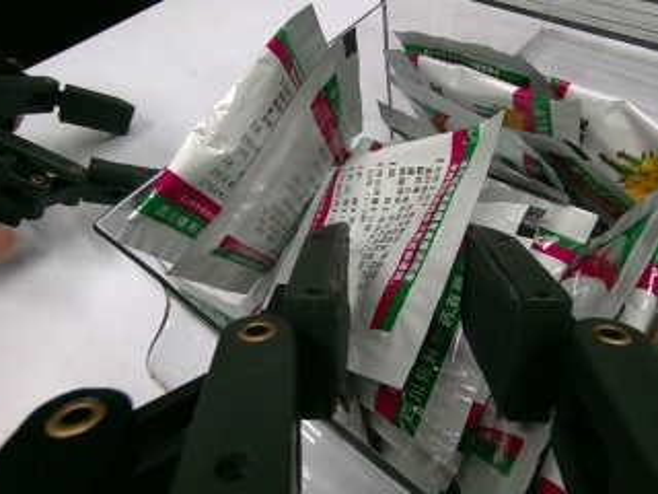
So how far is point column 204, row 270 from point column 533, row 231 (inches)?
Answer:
About 3.7 inches
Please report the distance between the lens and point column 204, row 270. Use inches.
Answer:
About 5.2 inches
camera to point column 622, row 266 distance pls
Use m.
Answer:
About 0.093 metres
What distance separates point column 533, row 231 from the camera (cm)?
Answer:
About 11.6 centimetres
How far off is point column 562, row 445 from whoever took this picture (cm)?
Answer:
About 6.7 centimetres
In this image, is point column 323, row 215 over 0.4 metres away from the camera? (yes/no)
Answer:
No
